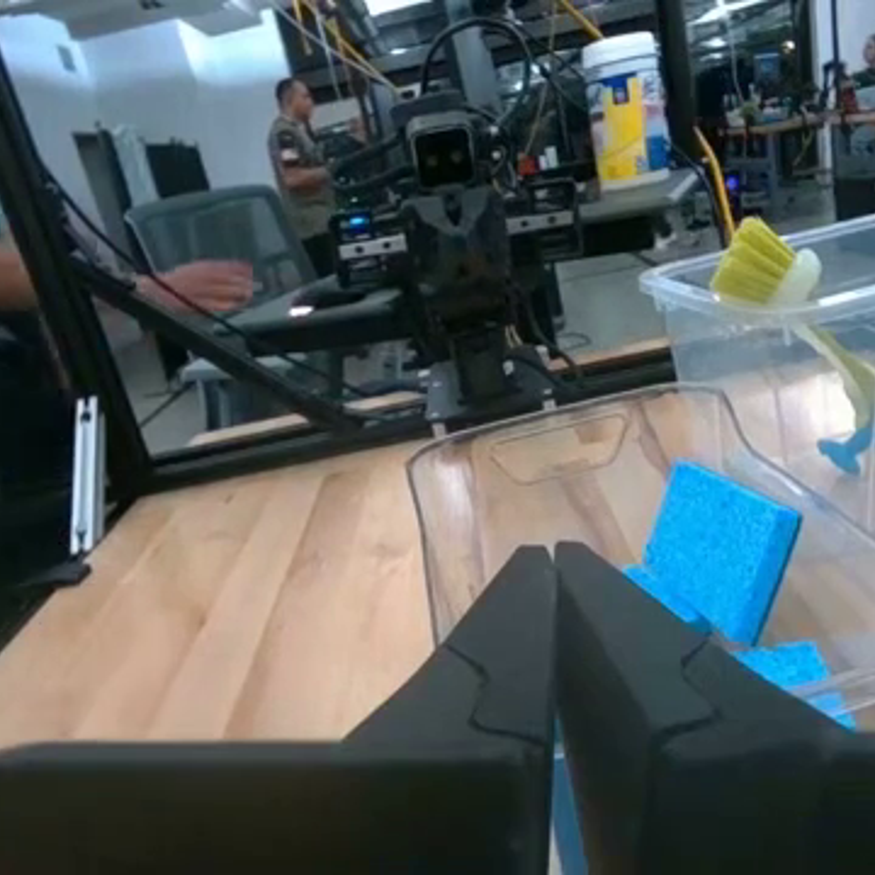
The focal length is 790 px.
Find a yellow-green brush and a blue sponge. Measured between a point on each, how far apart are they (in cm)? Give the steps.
Yellow-green brush: pixel (769, 275), depth ≈ 37.6 cm
Blue sponge: pixel (725, 533), depth ≈ 37.0 cm
Offset in the image plane ≈ 12.5 cm
Depth offset = 37.6 − 37.0 = 0.6 cm
Total distance = √(offset in the image plane² + depth offset²) = √(12.5² + 0.6²) = 12.5 cm
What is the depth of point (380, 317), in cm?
117.8
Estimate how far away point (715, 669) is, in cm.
6.9
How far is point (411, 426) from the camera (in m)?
0.762
